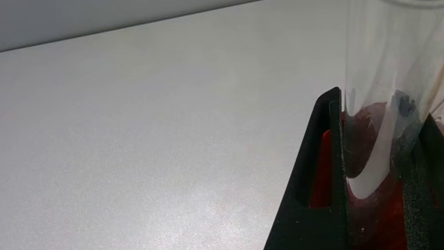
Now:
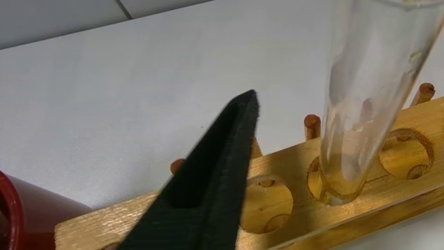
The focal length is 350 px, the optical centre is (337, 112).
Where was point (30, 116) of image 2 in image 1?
[314, 57]
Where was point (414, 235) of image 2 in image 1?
out of view
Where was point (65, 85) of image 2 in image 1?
[336, 32]
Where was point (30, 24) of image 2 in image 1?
out of view
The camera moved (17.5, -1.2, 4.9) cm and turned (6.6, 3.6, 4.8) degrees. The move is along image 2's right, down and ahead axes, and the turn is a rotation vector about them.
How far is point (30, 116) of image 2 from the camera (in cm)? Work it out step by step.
Same point in image 1: (314, 57)
Lens distortion: small
Corrected for the turn = (314, 57) rotated by (-6.6, -3.6, -4.8) degrees = (289, 101)
Shift in x = 289 - 30 = 259 px
Pixels from centre = 289 - 337 = -48 px
Depth = (focal length * move right - pixels from centre * move ahead) / shift = (350 * 17.5 - (-48) * 4.9) / 259 = (6125 - (-235.2)) / 259 = 6360.2 / 259 = 24.6 cm
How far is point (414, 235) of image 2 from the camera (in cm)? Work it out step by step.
Same point in image 1: out of view, so can't triangulate
Depth by eye ≈ 20.8 cm
